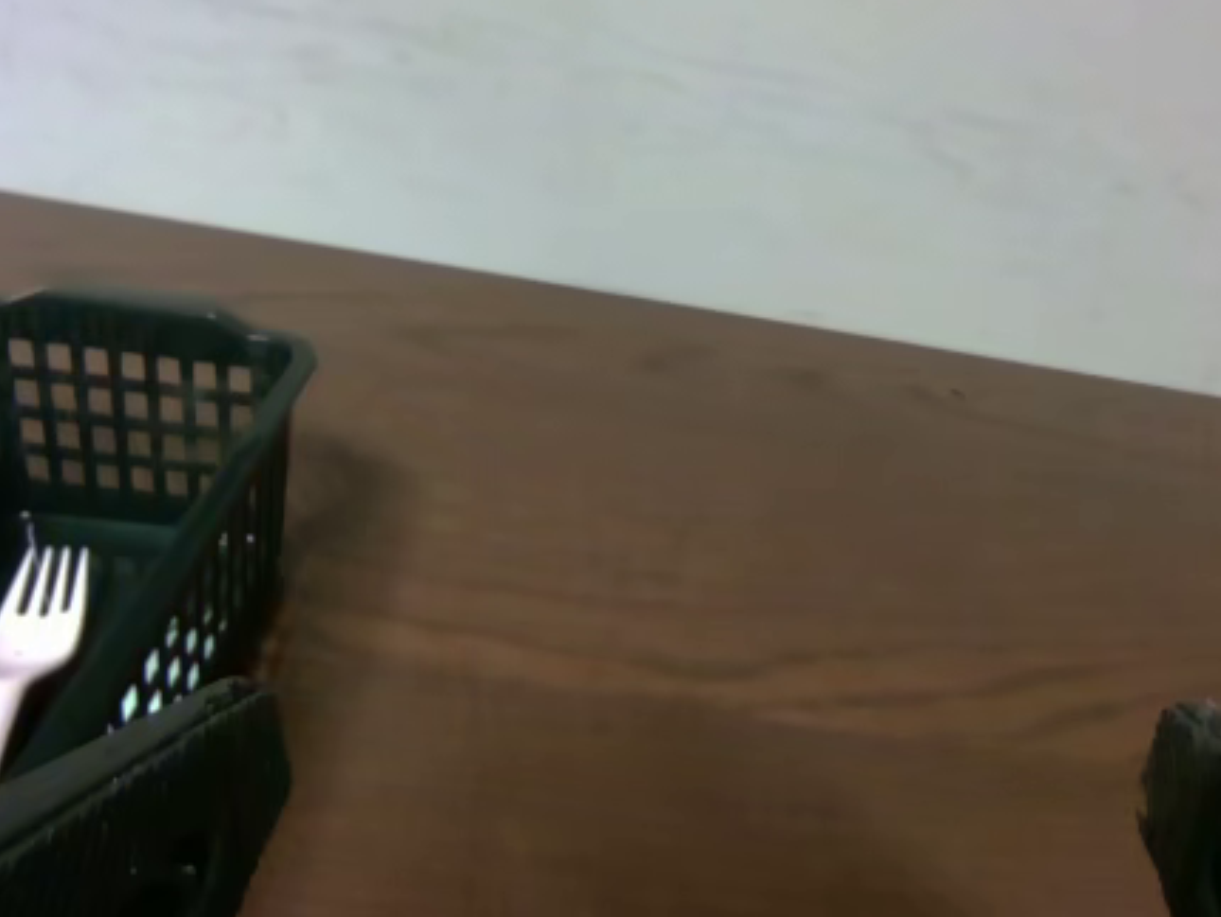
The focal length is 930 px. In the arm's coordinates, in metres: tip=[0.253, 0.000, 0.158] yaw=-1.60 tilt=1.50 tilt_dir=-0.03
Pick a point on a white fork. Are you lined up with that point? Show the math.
White fork: pixel (4, 665)
Spot straight below the gripper: below the picture
Offset right in the picture ≈ -0.196 m
Offset up in the picture ≈ 0.136 m
Picture right, in the arm's axes = (cos(yaw), sin(yaw)) = (cos(-1.60), sin(-1.60)) = (-0.029, -1.000)
Picture up, in the arm's axes = (-sin(yaw), cos(yaw)) = (1.000, -0.029)
Move = offset right × picture right + offset up × picture up = -0.196 × (-0.029, -1.000) + 0.136 × (1.000, -0.029) = (0.142, 0.192) m
New position = tip + move = (0.253, 0.000) + (0.142, 0.192) = (0.395, 0.192) m
Length of the move = √(0.142² + 0.192²) = 0.239 m
Lined up (within 0.02 m)? 0.239 ≥ 0.02, so no
